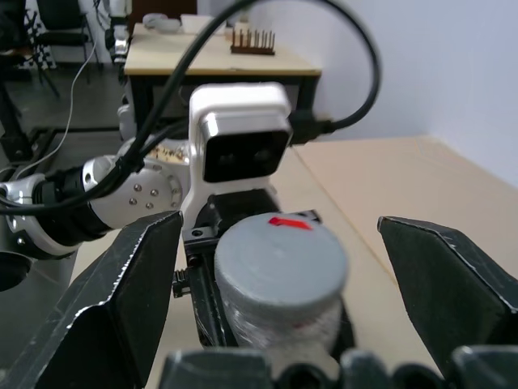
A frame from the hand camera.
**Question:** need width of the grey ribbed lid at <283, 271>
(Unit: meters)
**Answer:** Width-wise, the grey ribbed lid at <283, 271> comes in at 0.042m.

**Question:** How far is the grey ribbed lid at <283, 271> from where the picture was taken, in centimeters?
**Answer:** The grey ribbed lid at <283, 271> appears at a camera distance of 9.9cm.

